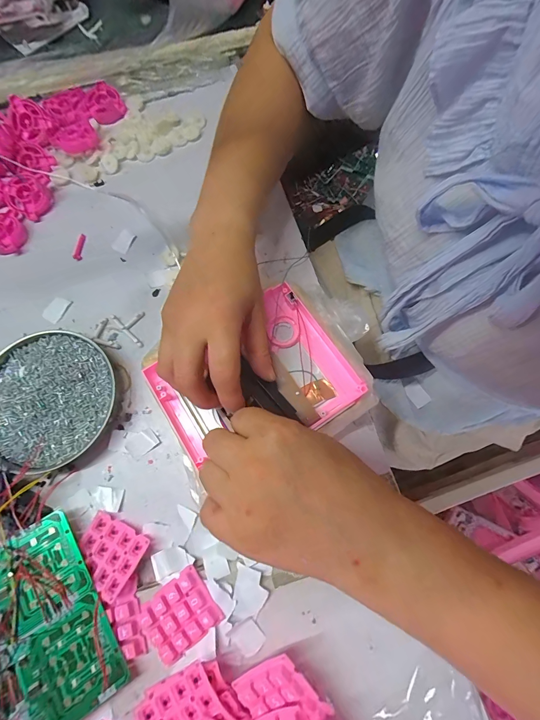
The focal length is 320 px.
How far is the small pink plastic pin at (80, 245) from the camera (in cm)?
38.0
